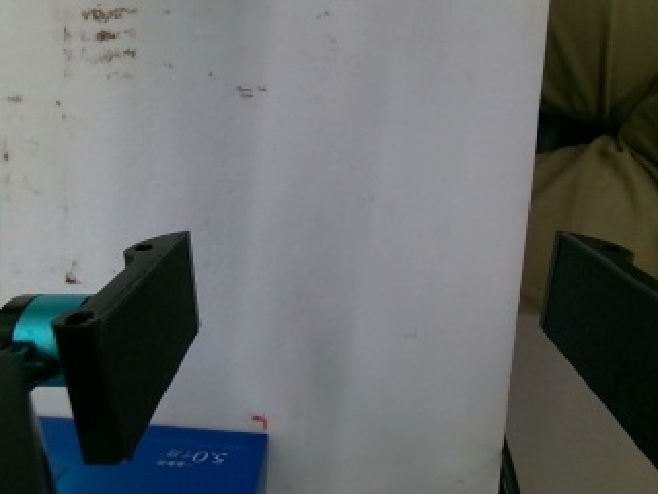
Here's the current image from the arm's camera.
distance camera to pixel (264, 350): 0.25 m.
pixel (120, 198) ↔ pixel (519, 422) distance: 0.90 m.
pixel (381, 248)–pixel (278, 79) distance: 0.11 m.
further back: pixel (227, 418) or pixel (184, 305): Pixel (227, 418).
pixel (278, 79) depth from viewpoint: 0.24 m.
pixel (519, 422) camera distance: 0.89 m.
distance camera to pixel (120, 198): 0.24 m.
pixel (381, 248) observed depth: 0.25 m.
